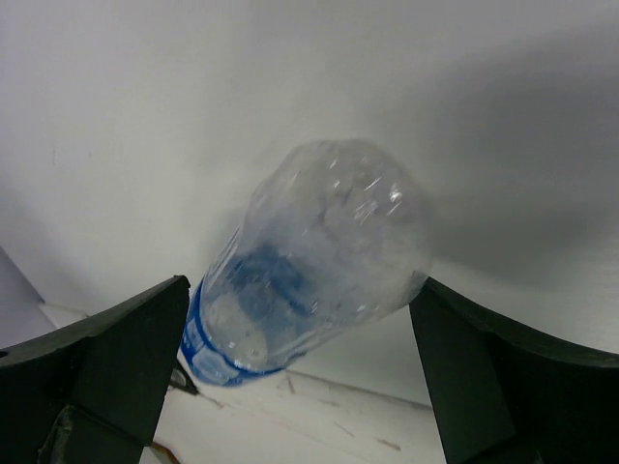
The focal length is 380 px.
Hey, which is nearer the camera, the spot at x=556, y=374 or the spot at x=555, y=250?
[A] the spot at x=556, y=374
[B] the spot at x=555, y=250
A
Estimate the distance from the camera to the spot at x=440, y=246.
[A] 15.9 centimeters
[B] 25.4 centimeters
A
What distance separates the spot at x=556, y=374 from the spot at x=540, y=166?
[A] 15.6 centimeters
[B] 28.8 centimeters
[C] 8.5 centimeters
C
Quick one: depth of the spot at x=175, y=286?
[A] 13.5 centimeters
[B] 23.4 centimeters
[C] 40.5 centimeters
A
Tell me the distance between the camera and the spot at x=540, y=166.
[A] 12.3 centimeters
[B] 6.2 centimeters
A
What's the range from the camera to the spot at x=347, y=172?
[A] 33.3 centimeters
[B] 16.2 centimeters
B
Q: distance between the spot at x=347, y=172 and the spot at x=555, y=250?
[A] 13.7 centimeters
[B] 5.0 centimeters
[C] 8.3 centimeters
C
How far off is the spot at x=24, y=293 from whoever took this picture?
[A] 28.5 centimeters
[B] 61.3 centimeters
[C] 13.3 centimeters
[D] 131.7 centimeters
B
